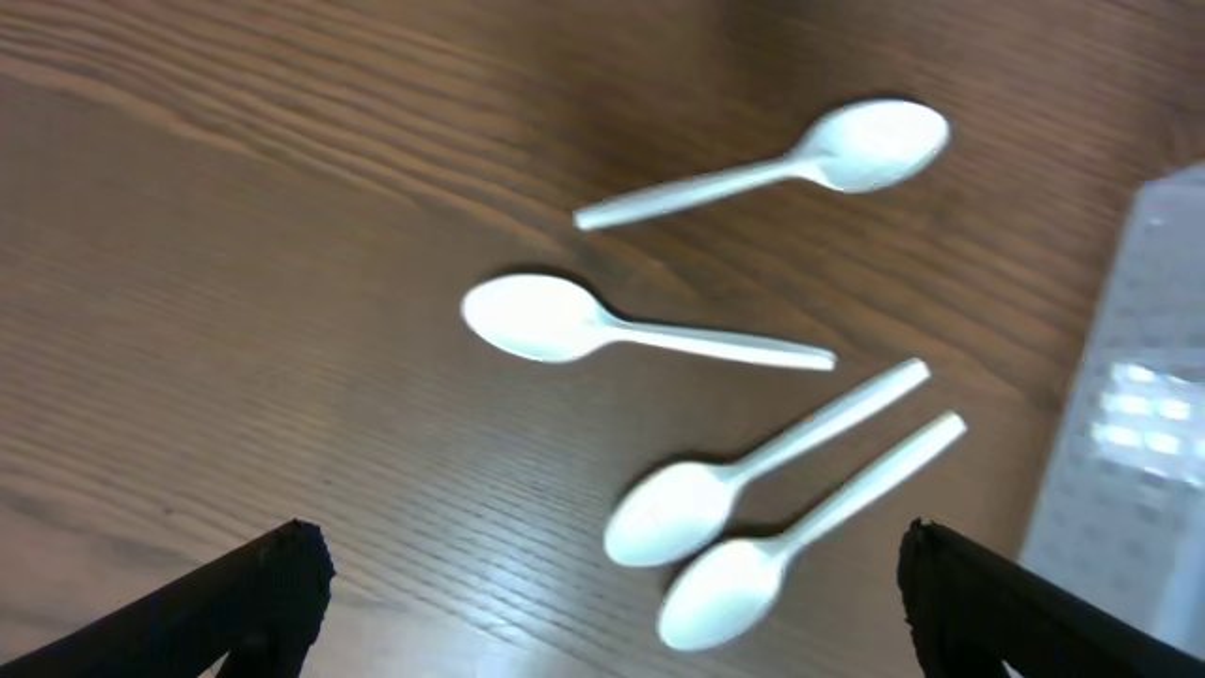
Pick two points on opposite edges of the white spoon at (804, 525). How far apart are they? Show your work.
True size ≈ 15.4 cm
Opposite edges: (664, 642), (919, 430)
Size in pixels = √((919 − 664)² + (642 − 430)²) = 332 px
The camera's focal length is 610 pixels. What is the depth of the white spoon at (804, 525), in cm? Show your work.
Distance from the camera = focal length × true size ÷ size in pixels = 610 × 15.4 ÷ 332 = 28.3 cm
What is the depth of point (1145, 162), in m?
0.28
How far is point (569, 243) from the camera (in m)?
0.29
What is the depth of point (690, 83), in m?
0.29
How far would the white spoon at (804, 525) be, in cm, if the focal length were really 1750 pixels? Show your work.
Distance from the camera = focal length × true size ÷ size in pixels = 1750 × 15.4 ÷ 332 = 81.2 cm
